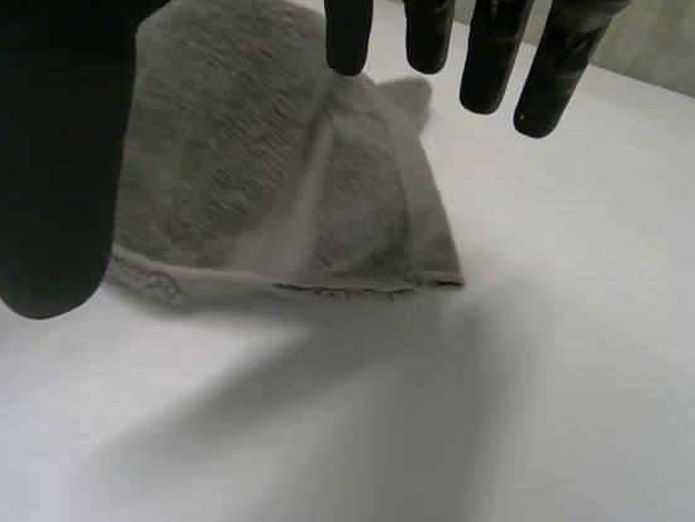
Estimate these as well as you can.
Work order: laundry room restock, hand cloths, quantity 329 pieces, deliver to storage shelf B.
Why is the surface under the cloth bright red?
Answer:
It isn't red; it's white.
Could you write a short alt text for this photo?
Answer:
A grey cloth lies on a white surface beneath the dark fingers of a gripper.
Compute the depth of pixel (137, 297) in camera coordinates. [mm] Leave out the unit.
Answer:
204
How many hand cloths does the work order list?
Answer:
329 pieces
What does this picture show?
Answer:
It shows a close view of a fuzzy fabric item with hemmed edges on a pale, smooth surface, with black robotic fingers and a thumb-like part at the top and left.
